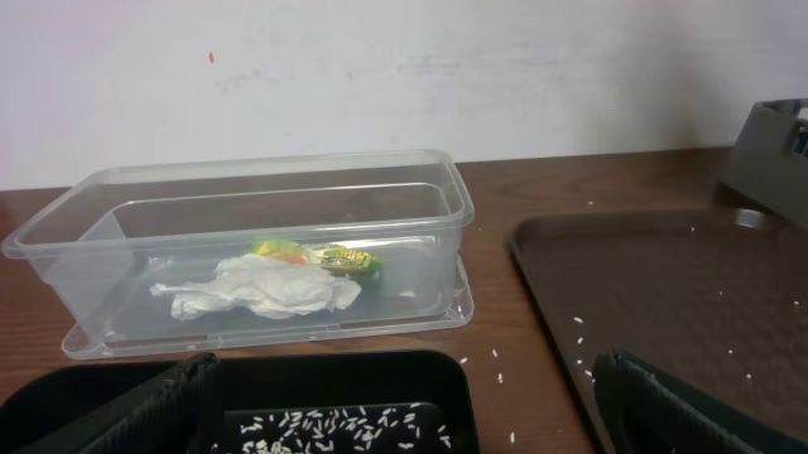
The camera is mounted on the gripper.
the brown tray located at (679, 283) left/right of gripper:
right
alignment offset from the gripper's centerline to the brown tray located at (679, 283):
right 9.6 inches and down 5.2 inches
